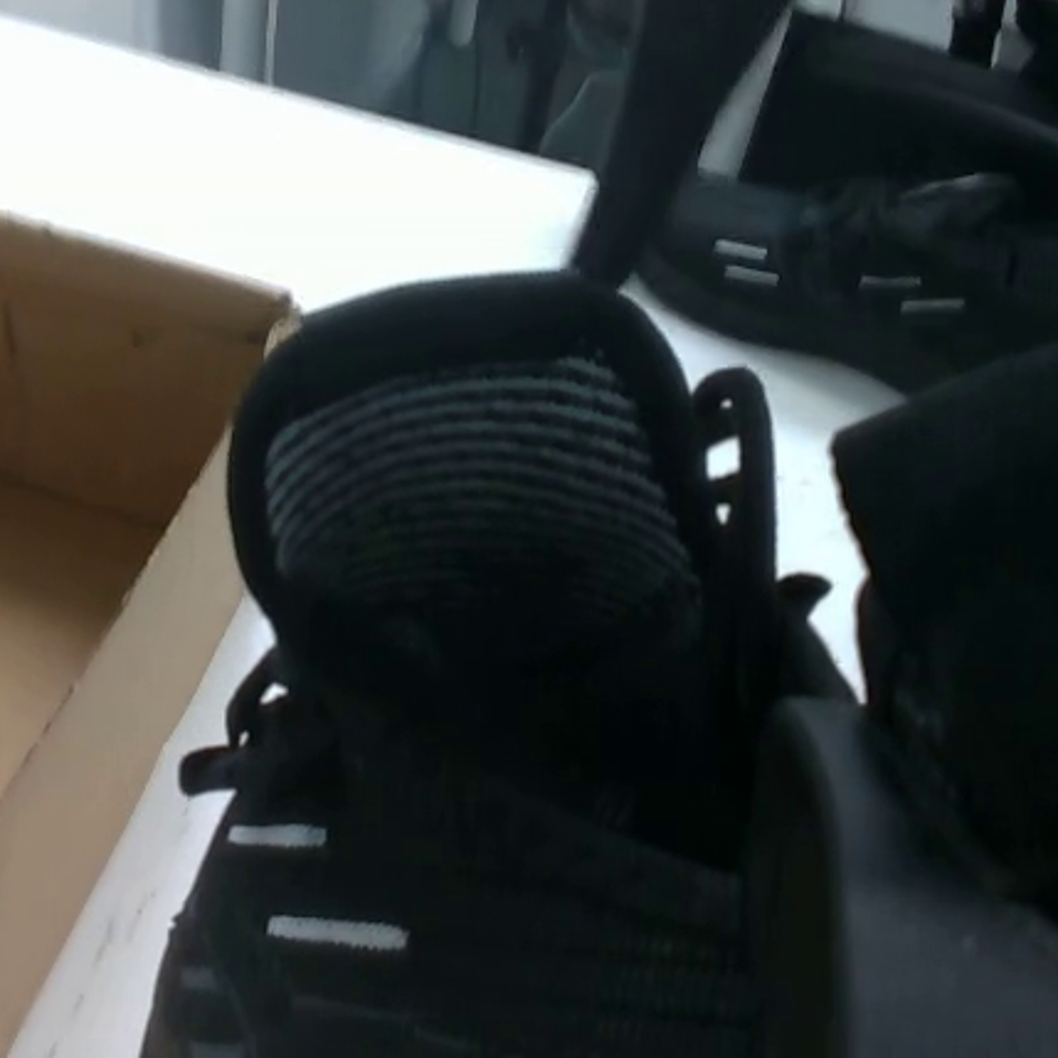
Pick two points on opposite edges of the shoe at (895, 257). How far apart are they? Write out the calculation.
Physical size ≈ 9.0 cm
Opposite edges: (895, 186), (897, 386)
Size in the image = √((897 − 895)² + (386 − 186)²) = 200 px
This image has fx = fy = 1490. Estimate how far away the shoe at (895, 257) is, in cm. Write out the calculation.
Distance = focal length × physical size ÷ size in the image = 1490 × 9.0 ÷ 200 = 67.0 cm
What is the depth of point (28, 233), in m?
0.507
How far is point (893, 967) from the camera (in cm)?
7.5
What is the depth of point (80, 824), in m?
0.422
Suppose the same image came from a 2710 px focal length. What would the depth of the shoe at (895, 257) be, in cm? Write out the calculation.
Distance = focal length × physical size ÷ size in the image = 2710 × 9.0 ÷ 200 = 122.0 cm
